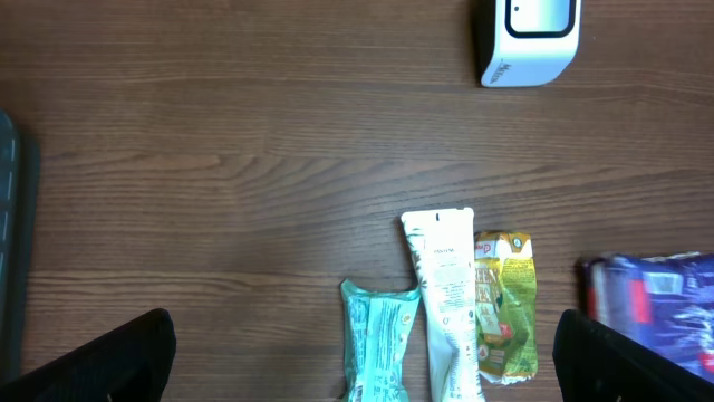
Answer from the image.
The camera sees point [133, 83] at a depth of 39.3 cm.
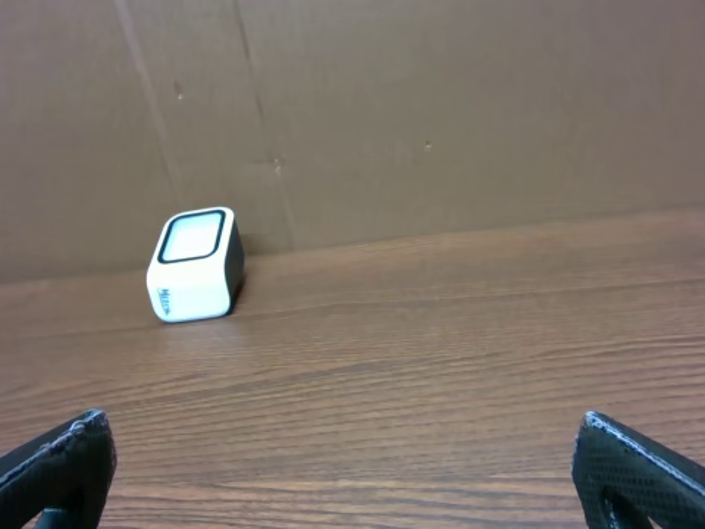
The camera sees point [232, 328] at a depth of 50.0 cm.
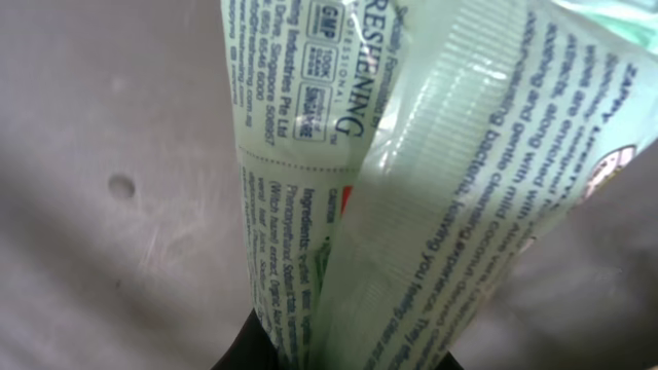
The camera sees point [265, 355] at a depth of 5.8 cm.
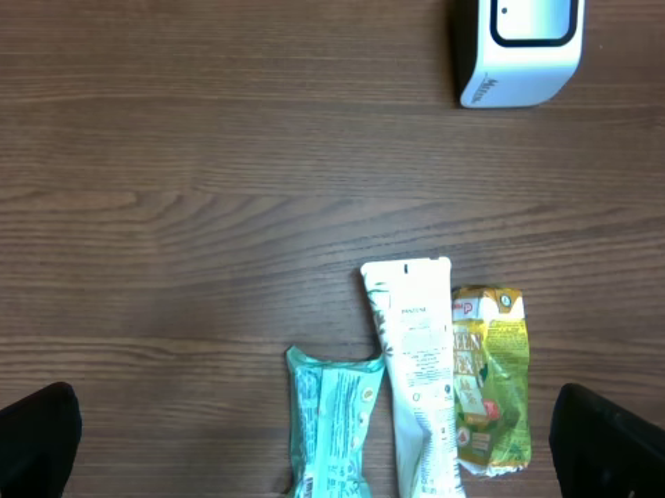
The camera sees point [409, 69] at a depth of 42.6 cm.
